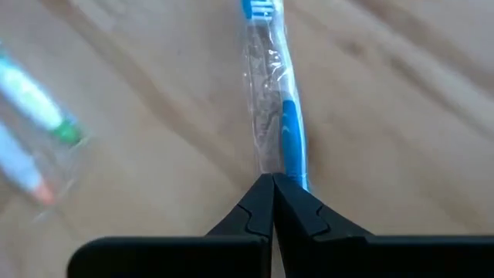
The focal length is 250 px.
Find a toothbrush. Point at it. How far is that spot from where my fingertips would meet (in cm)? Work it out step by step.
Where the fingertips would meet: pixel (276, 181), depth ~ 10.9 cm
Toothbrush: pixel (21, 91), depth ~ 14.5 cm
Ahead = object depth - fingertip depth = 14.5 - 10.9 = 3.6 cm
Right of the fingertips ~ -14.6 cm
Down from the fingertips ~ -4.6 cm
Straight-line distance = sqrt(ahead**2 + right**2 + down**2) = sqrt(3.6**2 + (-14.6)**2 + (-4.6)**2) = 15.7 cm
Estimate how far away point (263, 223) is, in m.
0.063
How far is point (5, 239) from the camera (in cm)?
14.2
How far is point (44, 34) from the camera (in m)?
0.147
